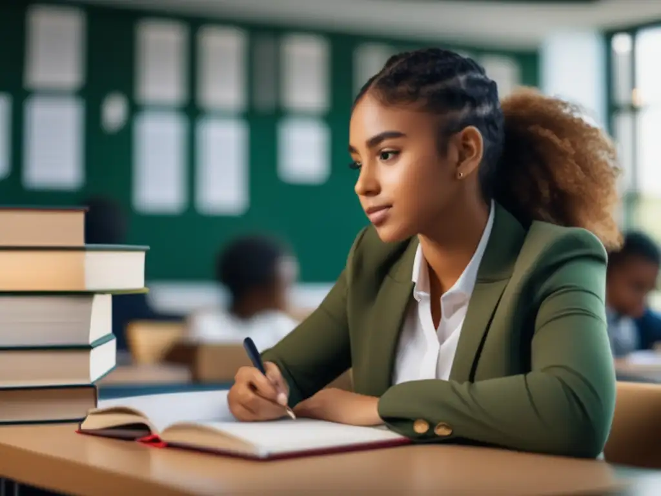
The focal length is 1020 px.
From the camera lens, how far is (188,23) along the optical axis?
9266 mm

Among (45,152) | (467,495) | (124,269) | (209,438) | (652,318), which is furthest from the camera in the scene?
(45,152)

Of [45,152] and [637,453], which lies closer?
[637,453]

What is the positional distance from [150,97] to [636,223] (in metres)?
4.72

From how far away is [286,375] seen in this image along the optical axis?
156cm

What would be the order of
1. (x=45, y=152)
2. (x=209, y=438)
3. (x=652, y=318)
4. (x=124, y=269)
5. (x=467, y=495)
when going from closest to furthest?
(x=467, y=495) < (x=209, y=438) < (x=124, y=269) < (x=652, y=318) < (x=45, y=152)

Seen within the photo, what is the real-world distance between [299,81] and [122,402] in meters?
8.53

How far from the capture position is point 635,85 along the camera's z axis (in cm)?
1006

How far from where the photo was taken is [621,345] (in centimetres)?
483

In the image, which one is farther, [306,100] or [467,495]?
[306,100]

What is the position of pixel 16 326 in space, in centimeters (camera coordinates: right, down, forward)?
(-41, 10, 134)

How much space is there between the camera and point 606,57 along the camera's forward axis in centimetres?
1062

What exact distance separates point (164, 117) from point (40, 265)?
7944mm

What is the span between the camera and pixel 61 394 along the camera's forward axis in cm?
136

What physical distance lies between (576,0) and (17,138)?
5.17 meters

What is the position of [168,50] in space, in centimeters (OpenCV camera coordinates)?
(-146, -178, 920)

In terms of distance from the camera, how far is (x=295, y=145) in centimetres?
967

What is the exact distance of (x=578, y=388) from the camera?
3.93ft

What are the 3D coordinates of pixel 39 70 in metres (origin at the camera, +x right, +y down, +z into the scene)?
(-2.48, -1.51, 8.70)

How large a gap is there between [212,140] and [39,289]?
805cm

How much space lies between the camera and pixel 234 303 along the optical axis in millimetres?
5055

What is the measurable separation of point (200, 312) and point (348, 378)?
7.08 m

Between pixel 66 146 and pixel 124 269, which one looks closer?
pixel 124 269
